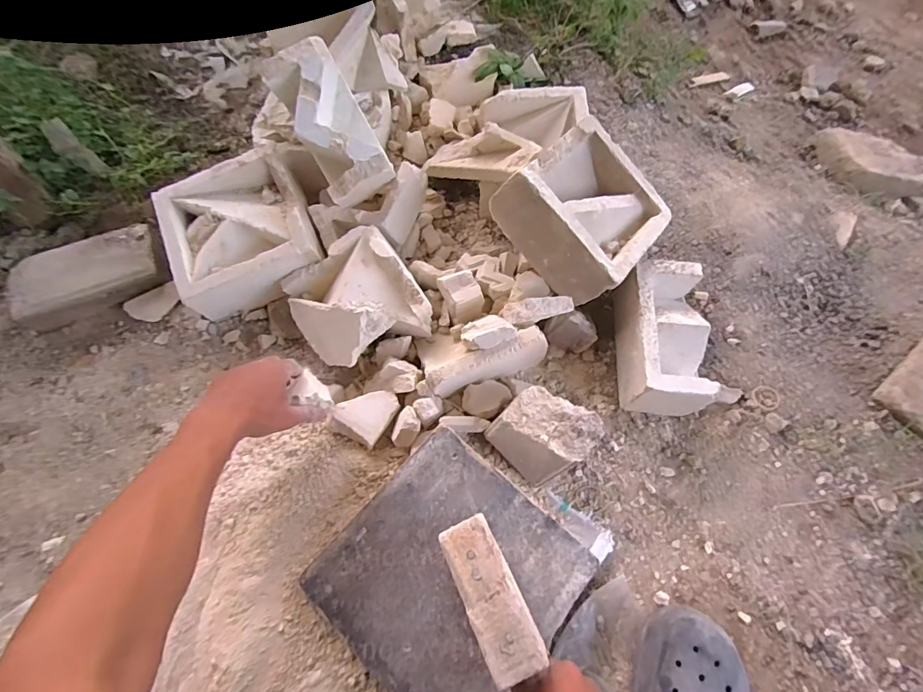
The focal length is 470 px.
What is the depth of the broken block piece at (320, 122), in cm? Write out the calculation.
Edge pixels: (283, 49), (369, 199)
Actual size: about 24.8 cm
Apparent size = sqrt((369 - 283)^2 + (199 - 49)^2) = 173 px
Distance from the camera = focal length * actual size / apparent size = 470 * 24.8 / 173 = 67.4 cm
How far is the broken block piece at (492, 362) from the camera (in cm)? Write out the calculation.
Edge pixels: (424, 373), (542, 332)
Actual size: about 17.5 cm
Apparent size = sqrt((542 - 424)^2 + (373 - 332)^2) = 125 px
Distance from the camera = focal length * actual size / apparent size = 470 * 17.5 / 125 = 65.8 cm
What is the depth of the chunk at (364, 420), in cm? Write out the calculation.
Edge pixels: (385, 390), (358, 442)
Actual size: about 7.8 cm
Apparent size = sqrt((385 - 358)^2 + (442 - 390)^2) = 59 px
Distance from the camera = focal length * actual size / apparent size = 470 * 7.8 / 59 = 62.1 cm
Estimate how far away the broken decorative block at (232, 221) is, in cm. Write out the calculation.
Edge pixels: (168, 262), (306, 203)
Actual size: about 23.5 cm
Apparent size = sqrt((306 - 168)^2 + (262 - 203)^2) = 150 px
Distance from the camera = focal length * actual size / apparent size = 470 * 23.5 / 150 = 73.6 cm
